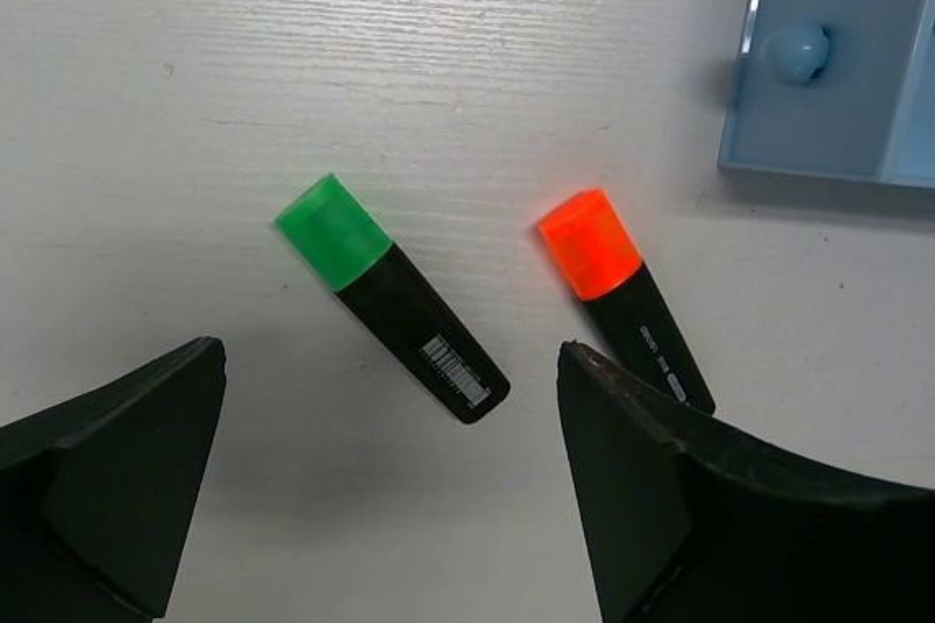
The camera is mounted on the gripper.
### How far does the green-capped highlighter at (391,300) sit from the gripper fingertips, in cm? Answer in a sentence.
Measured at the fingertips, my distance to the green-capped highlighter at (391,300) is 7.4 cm.

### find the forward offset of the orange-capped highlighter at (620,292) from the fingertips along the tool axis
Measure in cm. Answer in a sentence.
In the pointing direction, the distance still to close between the jaws and the orange-capped highlighter at (620,292) is 6.2 cm.

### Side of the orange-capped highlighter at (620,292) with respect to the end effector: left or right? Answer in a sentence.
The lateral correction needed for the orange-capped highlighter at (620,292) is to the right.

